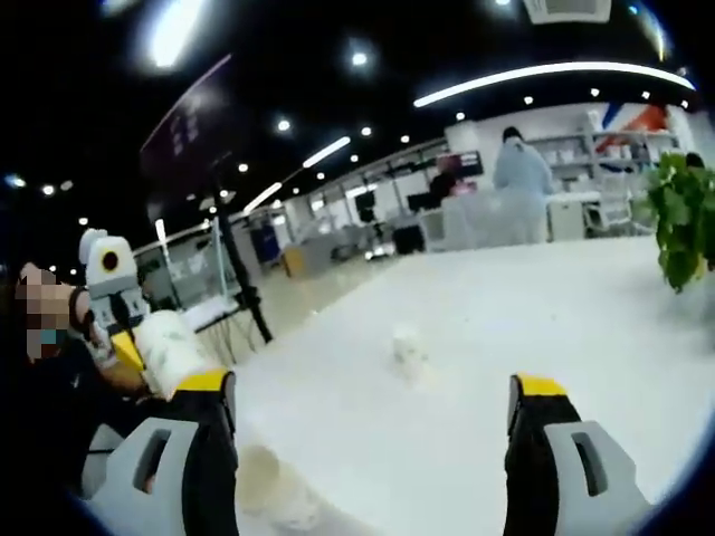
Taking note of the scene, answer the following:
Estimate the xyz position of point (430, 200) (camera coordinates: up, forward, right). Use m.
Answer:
(1.464, 4.611, 1.250)

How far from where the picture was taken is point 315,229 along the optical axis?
5.373 m

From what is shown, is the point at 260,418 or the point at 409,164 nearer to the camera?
the point at 260,418

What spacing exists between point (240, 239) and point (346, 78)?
13.813 ft

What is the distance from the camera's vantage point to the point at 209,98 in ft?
1.323

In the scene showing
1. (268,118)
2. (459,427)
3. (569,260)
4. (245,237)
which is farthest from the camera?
(245,237)

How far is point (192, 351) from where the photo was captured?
0.132 metres

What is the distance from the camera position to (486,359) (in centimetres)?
34.2

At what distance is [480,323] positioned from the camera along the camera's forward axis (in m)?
0.448

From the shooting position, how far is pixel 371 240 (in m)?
5.574

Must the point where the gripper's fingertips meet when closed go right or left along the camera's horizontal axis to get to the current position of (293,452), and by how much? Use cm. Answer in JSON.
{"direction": "left", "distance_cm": 11.8}

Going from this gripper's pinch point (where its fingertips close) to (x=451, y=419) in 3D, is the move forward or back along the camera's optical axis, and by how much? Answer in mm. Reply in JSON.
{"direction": "forward", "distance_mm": 125}

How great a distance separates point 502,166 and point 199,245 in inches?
242.53

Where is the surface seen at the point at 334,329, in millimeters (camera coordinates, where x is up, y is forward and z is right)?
(-157, 623, -94)

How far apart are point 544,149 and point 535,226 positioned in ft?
13.206

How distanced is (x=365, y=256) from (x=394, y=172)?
2.200 m

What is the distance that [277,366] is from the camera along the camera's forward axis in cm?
49.9

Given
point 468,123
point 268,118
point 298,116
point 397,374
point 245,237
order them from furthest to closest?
point 245,237, point 468,123, point 298,116, point 268,118, point 397,374

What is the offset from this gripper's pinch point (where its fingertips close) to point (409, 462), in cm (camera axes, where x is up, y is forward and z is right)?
(-16.5, 7.8, 3.5)

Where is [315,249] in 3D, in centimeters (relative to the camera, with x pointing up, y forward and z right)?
(50.9, 532.7, -123.4)

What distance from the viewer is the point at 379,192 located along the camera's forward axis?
18.326ft

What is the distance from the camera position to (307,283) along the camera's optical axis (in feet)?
15.620

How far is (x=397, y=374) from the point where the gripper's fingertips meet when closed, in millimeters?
283

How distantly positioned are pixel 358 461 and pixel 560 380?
0.294m

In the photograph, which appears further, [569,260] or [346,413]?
[569,260]

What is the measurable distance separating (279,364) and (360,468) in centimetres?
35.8

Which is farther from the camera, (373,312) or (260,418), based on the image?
(373,312)
